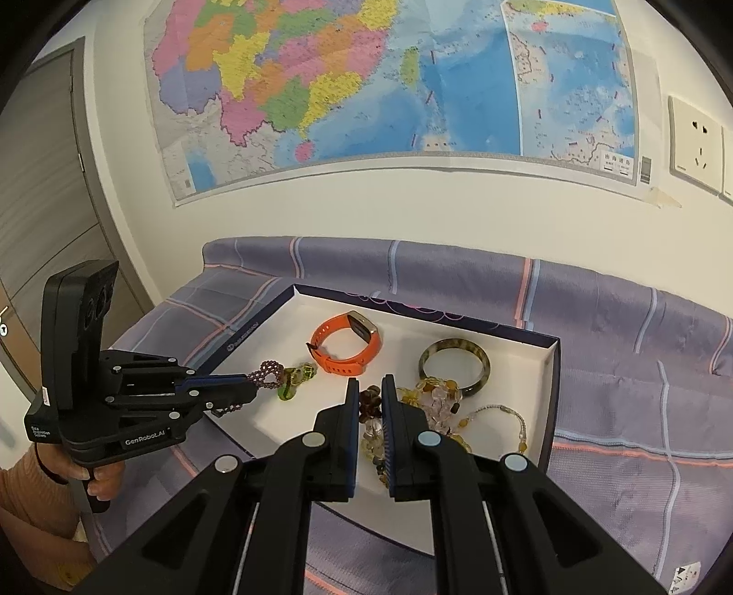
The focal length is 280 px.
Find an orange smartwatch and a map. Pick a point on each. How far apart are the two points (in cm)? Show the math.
Orange smartwatch: at (352, 366), depth ~ 23.5 cm
Map: at (258, 87), depth ~ 28.6 cm
Gap across the image ~ 40.7 cm
Depth gap = 28.6 - 23.5 = 5.1 cm
Total distance = sqrt(gap across the image**2 + depth gap**2) = sqrt(40.7**2 + 5.1**2) = 41.0 cm
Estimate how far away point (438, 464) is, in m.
0.068
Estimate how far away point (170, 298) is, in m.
0.435
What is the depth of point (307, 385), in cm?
24.4
